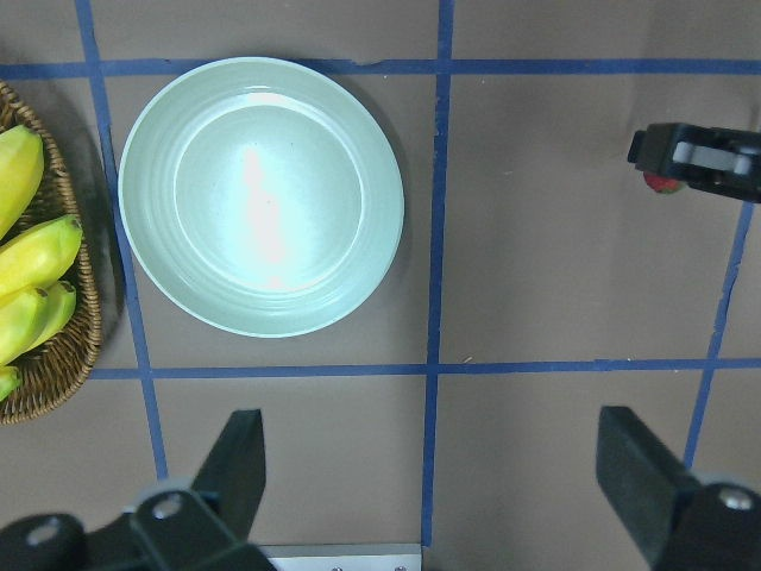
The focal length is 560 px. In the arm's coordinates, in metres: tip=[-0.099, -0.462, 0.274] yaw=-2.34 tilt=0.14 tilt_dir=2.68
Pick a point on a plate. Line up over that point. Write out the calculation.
Plate: at (263, 196)
Spot straight below the gripper: (397, 217)
Error right in the image ≈ -0.096 m
Error up in the image ≈ 0.016 m
Image right, in the arm's axes = (cos(yaw), sin(yaw)) = (cos(-2.34), sin(-2.34)) = (-0.696, -0.718)
Image up, in the arm's axes = (-sin(yaw), cos(yaw)) = (0.718, -0.696)
Move = error right × image right + error up × image up = -0.096 × (-0.696, -0.718) + 0.016 × (0.718, -0.696) = (0.078, 0.058) m
New position = tip + move = (-0.099, -0.462) + (0.078, 0.058) = (-0.021, -0.404) m
Length of the move = √(0.078² + 0.058²) = 0.097 m
Lined up before the move (within 0.02 m)? 0.097 ≥ 0.02, so no
